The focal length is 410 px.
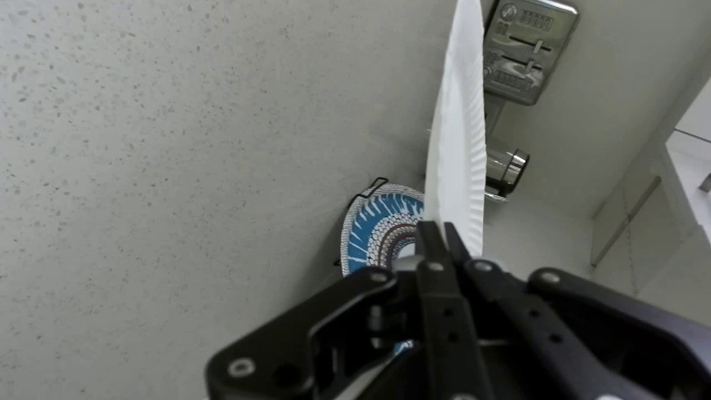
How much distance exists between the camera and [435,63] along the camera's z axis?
79.2cm

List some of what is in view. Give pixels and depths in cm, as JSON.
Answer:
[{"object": "white plate", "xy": [458, 139], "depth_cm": 17.5}]

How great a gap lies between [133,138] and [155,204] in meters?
0.06

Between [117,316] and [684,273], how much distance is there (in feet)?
2.38

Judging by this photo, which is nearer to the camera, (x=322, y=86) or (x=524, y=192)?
(x=322, y=86)

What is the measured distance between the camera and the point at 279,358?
8.8 cm

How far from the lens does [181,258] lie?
369 millimetres

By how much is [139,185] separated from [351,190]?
0.44 metres

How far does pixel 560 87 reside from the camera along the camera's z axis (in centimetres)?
123.3

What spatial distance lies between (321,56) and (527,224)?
3.344 feet

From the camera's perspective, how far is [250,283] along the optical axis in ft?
1.71

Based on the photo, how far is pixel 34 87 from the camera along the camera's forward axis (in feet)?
0.66

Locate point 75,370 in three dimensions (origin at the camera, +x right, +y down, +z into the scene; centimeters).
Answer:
(-22.0, 13.2, 31.8)

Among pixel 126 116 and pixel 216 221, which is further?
pixel 216 221

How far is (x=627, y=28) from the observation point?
43.46 inches

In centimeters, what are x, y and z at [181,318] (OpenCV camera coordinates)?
(-18.0, 11.8, 41.4)

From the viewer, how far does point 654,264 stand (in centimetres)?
75.1

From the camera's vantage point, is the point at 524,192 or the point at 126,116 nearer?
the point at 126,116
